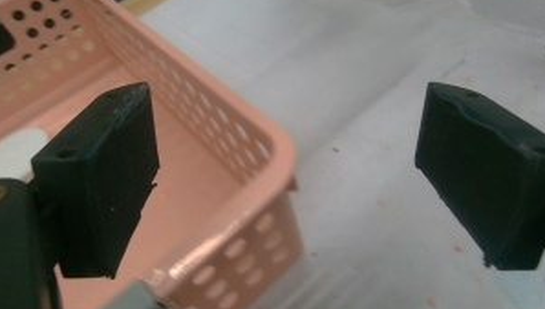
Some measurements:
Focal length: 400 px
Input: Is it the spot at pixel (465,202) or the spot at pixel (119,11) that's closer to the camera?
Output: The spot at pixel (465,202)
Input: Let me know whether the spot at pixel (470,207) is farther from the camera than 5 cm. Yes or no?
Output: Yes
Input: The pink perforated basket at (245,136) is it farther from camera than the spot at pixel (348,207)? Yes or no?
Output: No
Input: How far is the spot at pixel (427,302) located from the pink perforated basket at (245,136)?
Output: 10.6 cm
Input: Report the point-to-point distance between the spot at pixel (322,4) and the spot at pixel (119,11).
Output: 17.4 cm
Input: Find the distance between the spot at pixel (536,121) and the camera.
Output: 21.7 cm
